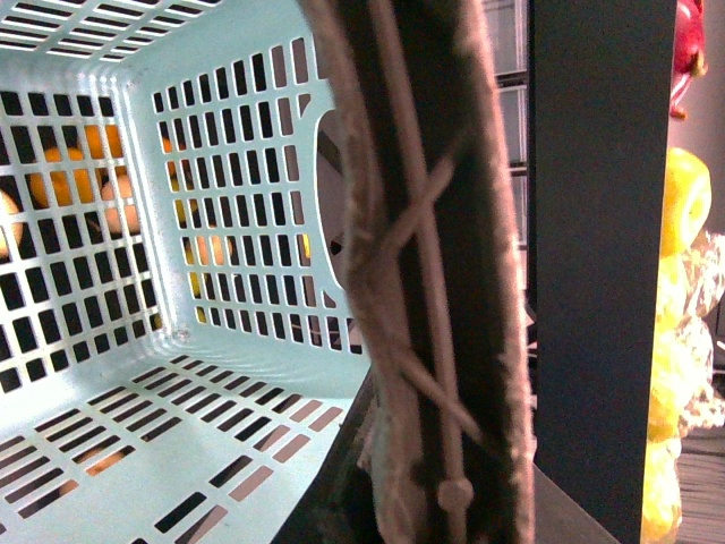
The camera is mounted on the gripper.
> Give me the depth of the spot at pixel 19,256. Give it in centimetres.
27.3 centimeters or so.
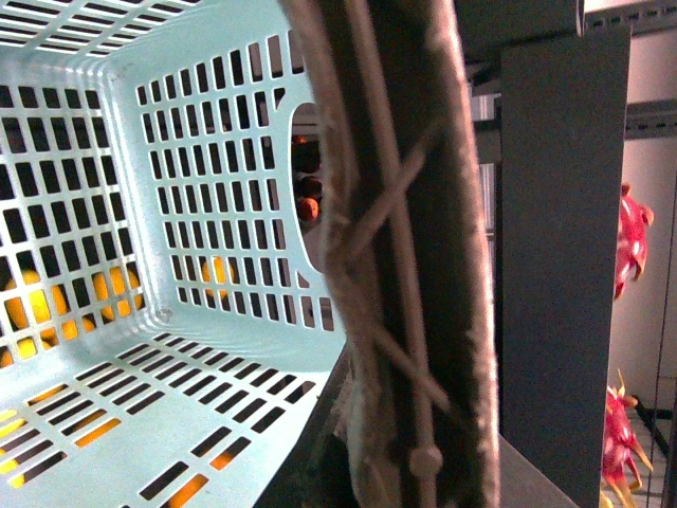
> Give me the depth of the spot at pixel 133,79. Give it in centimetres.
31.1 centimeters or so.
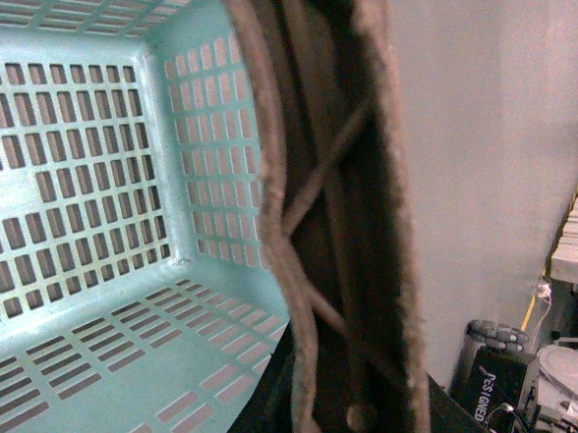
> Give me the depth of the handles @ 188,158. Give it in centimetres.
33.0 centimeters or so.
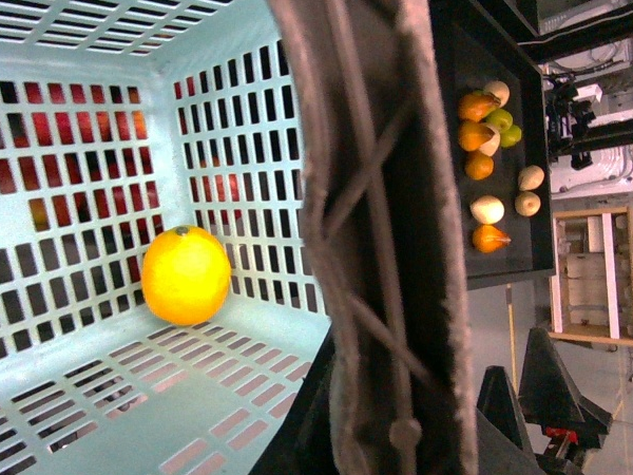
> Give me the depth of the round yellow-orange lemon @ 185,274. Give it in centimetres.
29.9 centimeters or so.
